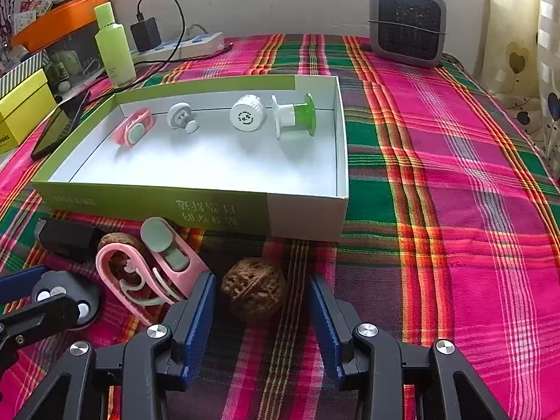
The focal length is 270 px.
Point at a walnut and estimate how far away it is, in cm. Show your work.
Position in the image: (254, 285)
Endpoints: (231, 311), (278, 266)
Span in the image = √((278 - 231)² + (311 - 266)²) = 65 px
Physical span ≈ 2.9 cm
Distance from the camera = focal length × physical span / span in the image = 270 × 2.9 / 65 = 12.0 cm
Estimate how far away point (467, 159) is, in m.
0.176
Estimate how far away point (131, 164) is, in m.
0.215
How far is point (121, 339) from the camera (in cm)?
12.0
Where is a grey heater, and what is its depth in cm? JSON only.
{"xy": [407, 13], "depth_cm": 25.6}
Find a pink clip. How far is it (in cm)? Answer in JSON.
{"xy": [141, 121], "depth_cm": 23.7}
